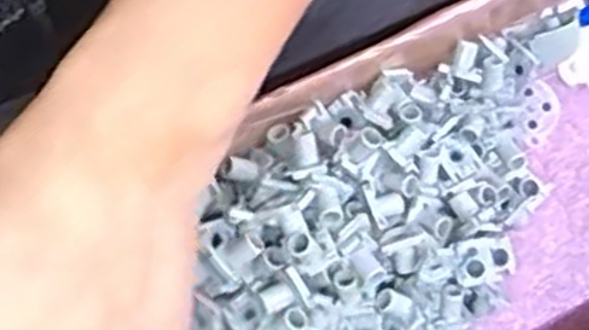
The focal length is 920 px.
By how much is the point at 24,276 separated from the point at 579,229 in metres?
0.257

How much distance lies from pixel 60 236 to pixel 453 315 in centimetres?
18.1

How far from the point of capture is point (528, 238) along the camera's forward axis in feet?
1.381

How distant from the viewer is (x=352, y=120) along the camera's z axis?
0.388 meters

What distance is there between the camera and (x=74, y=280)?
0.288 metres

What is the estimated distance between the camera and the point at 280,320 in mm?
366

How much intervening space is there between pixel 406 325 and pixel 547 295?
3.31 inches

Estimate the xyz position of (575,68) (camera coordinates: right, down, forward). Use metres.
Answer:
(0.135, -0.046, 0.432)

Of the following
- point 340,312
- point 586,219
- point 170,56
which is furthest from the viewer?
point 586,219

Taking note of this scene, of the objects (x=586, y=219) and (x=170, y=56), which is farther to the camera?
(x=586, y=219)

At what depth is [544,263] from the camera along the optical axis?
0.422m

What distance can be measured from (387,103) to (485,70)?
50 mm

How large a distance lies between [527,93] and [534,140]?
2.2 cm

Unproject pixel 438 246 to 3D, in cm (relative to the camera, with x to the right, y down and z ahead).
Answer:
(5.9, 3.4, 37.7)

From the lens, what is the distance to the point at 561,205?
0.425 meters

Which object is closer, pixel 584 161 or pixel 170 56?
pixel 170 56

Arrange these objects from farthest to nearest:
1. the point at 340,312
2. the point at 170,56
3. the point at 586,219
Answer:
the point at 586,219 > the point at 340,312 > the point at 170,56

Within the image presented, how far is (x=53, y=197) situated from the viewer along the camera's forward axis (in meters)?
0.284

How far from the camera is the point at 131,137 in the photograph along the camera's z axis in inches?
11.15

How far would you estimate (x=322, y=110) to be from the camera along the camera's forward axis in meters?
0.388

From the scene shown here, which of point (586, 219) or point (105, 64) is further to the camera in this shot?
point (586, 219)

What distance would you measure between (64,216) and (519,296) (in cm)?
22.5

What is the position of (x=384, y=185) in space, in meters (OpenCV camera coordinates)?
(0.039, 0.009, 0.391)
